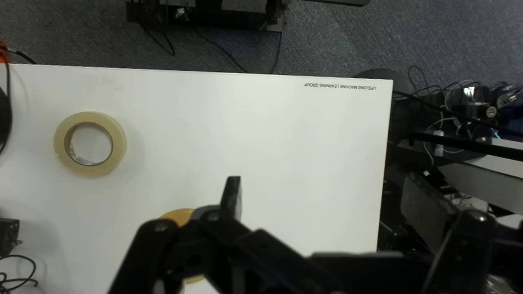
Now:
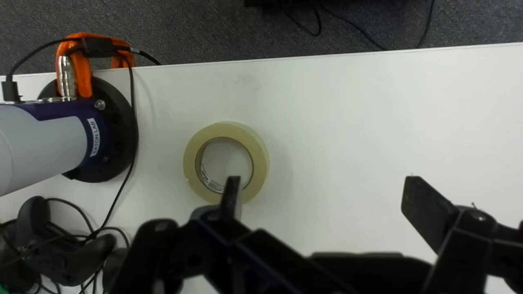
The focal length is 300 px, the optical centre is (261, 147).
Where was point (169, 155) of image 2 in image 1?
[41, 136]
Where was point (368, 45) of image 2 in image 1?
[234, 67]
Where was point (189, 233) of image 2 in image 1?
on the gripper
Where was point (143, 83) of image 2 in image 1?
[19, 77]
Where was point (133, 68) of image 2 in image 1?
[10, 64]
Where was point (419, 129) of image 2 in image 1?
[227, 122]
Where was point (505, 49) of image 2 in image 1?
[270, 78]
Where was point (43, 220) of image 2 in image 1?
out of view
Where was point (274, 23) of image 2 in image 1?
[155, 38]
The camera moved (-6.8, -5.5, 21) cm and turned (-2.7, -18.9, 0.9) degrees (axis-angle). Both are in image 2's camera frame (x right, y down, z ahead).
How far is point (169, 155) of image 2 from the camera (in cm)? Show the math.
In image 1: (41, 136)
Lens distortion: small
With the camera's turn undone = (41, 136) rotated by (2.7, 18.9, -0.9) degrees = (167, 127)
Shift in y = 127 − 155 = -28 px
Pixels from centre = 127 − 147 = -20 px
Depth = (focal length × move down − pixels from centre × move ahead) / shift = (300 × (-5.5) − (-20) × 21) / (-28) = (-1650 − (-420)) / (-28) = -1230 / (-28) = 43.9 cm
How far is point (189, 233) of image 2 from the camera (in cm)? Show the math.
In image 1: it moves with the camera, so can't triangulate
Depth ≈ 11.3 cm
